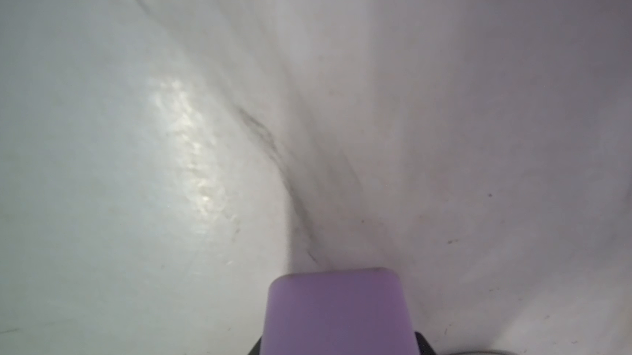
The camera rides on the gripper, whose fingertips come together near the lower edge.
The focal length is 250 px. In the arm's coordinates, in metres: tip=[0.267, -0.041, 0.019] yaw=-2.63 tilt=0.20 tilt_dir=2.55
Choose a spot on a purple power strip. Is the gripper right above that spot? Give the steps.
Purple power strip: at (336, 317)
Spot straight below the gripper: (344, 345)
Offset right in the picture ≈ -0.003 m
Offset up in the picture ≈ 0.028 m
Picture right, in the arm's axes = (cos(yaw), sin(yaw)) = (cos(-2.63), sin(-2.63)) = (-0.872, -0.490)
Picture up, in the arm's axes = (-sin(yaw), cos(yaw)) = (0.490, -0.872)
Move = offset right × picture right + offset up × picture up = -0.003 × (-0.872, -0.490) + 0.028 × (0.490, -0.872) = (0.016, -0.023) m
Goal = tip + move = (0.267, -0.041) + (0.016, -0.023) = (0.283, -0.064) m
Distance to move = √(0.016² + (-0.023)²) = 0.028 m
Lined up (within 0.02 m)? 0.028 ≥ 0.02, so no
